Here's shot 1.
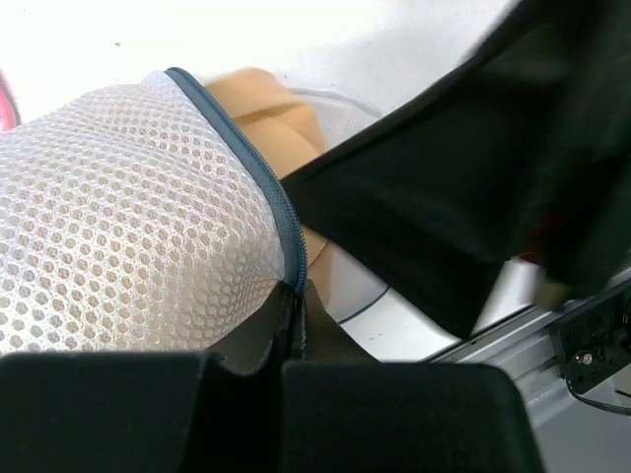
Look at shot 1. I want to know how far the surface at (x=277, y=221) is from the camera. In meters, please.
Depth: 0.125 m.
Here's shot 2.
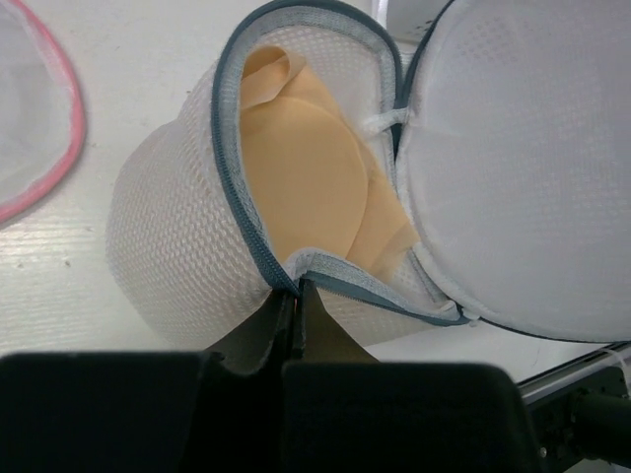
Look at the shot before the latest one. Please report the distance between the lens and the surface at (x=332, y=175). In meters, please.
It's roughly 0.117 m from the lens.
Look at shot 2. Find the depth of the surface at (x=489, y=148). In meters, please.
Close to 0.190 m.
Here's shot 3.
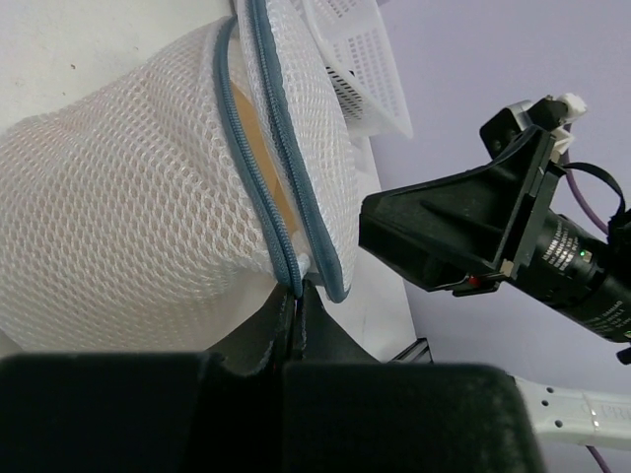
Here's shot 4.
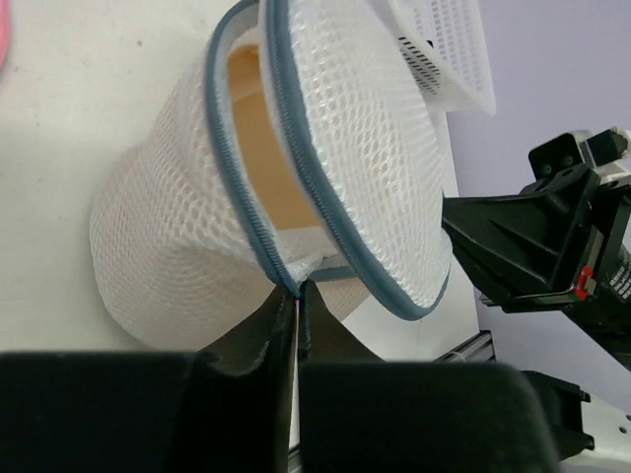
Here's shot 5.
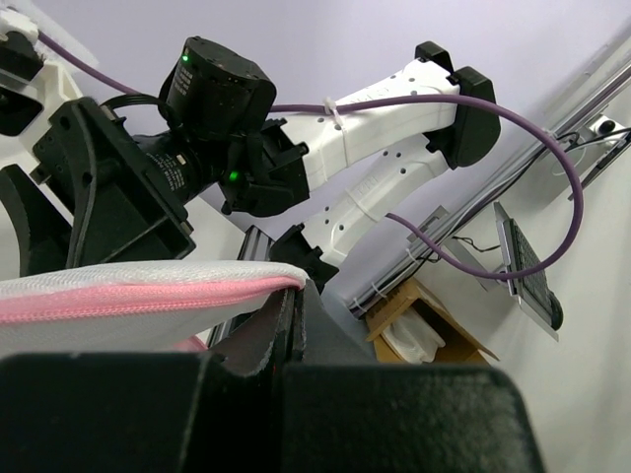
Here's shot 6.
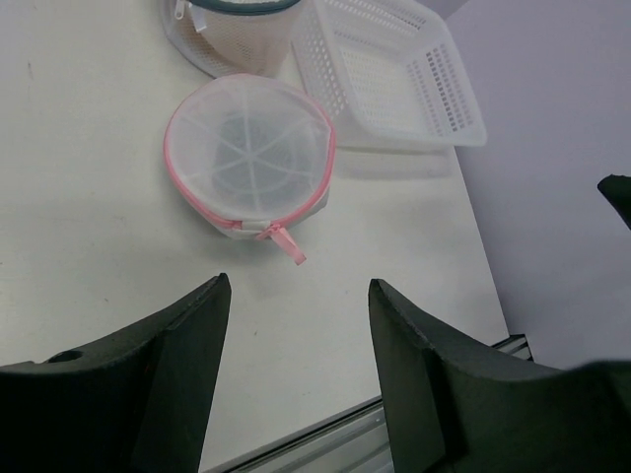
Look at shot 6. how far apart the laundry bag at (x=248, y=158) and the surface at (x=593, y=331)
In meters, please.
They're about 0.679 m apart.
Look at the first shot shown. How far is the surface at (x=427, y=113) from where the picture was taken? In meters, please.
The camera is 0.093 m from the surface at (x=427, y=113).
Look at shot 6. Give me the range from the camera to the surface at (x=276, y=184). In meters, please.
The depth is 0.357 m.
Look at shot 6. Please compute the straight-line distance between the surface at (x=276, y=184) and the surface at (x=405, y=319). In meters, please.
Close to 0.273 m.
